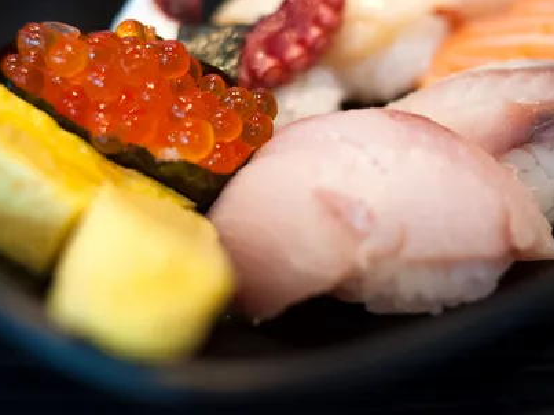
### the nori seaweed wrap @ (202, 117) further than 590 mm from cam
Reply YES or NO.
NO

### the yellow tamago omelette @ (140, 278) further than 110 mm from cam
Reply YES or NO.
YES

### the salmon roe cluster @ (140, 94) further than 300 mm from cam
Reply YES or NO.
NO

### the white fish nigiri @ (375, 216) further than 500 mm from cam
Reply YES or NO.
NO

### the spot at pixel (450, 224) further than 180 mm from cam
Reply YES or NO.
YES

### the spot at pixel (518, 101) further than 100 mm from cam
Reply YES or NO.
YES

